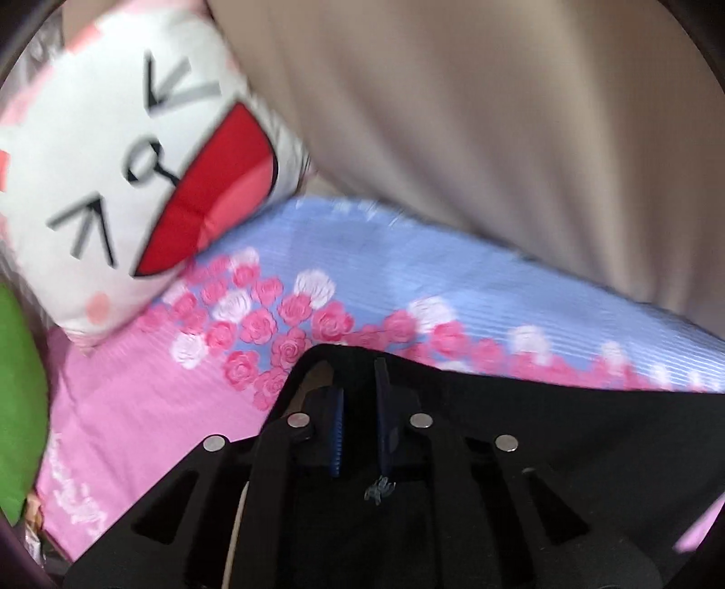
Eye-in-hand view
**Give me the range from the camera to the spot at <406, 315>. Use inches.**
9.4 in, roughly.

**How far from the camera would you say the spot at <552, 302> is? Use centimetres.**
It's 23.7 cm away.

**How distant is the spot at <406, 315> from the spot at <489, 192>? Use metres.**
Approximately 0.141 m.

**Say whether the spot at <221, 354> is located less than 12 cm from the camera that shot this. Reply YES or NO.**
NO

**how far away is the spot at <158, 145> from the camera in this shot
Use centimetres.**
About 16.4 cm from the camera.

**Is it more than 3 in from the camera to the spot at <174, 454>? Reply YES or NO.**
YES

